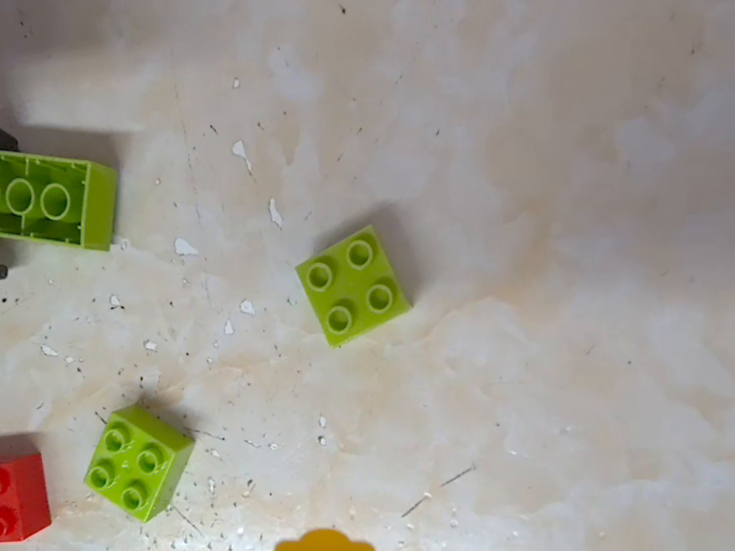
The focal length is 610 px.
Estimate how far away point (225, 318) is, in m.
0.254
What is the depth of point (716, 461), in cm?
21.6
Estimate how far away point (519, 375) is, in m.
0.229
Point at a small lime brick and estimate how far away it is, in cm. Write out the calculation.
Position in the image: (143, 450)
Opposite edges: (98, 443), (176, 482)
Size in the image = sqrt((176 - 98)^2 + (482 - 443)^2) = 87 px
True size: about 3.4 cm
Depth = focal length * true size / size in the image = 610 * 3.4 / 87 = 23.8 cm
